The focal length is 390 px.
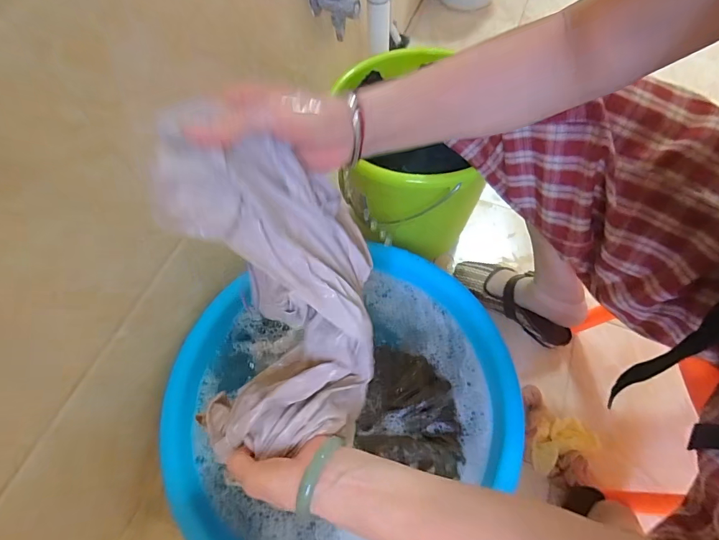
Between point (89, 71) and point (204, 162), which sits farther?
point (89, 71)

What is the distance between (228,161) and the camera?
270 mm

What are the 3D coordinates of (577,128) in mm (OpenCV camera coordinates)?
(227, -147, 407)

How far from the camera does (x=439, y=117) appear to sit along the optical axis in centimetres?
32.4

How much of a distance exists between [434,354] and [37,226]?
1.691 ft

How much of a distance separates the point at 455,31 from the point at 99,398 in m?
1.248

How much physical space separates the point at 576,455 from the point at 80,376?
712mm

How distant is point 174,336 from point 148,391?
87 mm

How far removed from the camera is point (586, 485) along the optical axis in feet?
1.998

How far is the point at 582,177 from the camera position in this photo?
42.4 cm

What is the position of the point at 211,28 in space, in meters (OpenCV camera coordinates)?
(-0.179, -0.293, 0.474)

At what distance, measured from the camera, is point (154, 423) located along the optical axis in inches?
24.52

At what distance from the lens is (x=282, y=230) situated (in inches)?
11.97

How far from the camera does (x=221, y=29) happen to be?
490 mm

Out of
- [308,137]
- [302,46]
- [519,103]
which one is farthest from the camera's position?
[302,46]

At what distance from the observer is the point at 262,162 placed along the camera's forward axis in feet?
0.944

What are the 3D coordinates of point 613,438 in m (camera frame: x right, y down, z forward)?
(0.452, 0.300, 0.694)

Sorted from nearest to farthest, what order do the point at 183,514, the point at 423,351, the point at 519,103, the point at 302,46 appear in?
1. the point at 519,103
2. the point at 183,514
3. the point at 423,351
4. the point at 302,46

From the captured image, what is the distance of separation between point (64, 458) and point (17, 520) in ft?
0.220

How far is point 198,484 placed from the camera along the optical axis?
20.95 inches

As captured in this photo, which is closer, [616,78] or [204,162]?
[204,162]

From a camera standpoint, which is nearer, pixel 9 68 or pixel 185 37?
pixel 9 68

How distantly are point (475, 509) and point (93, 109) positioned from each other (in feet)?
1.552
